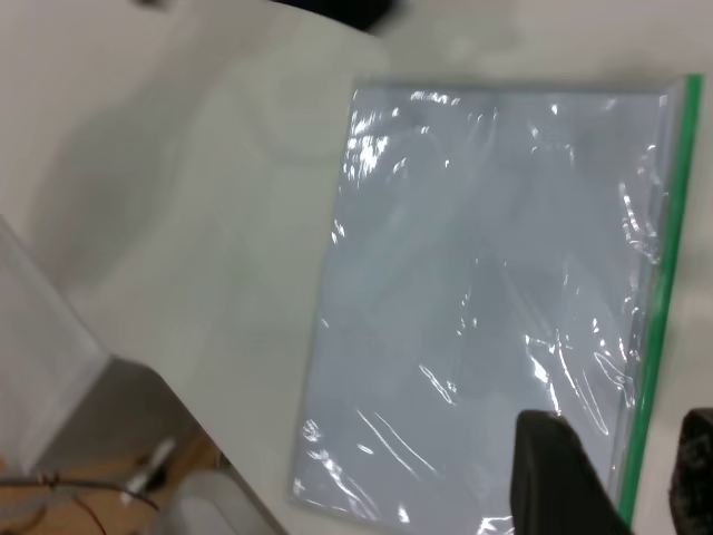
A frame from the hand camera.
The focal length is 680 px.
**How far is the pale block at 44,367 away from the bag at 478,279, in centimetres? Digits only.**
41.0

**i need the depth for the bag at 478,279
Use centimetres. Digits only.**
46.7

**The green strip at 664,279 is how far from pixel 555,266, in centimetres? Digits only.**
6.5

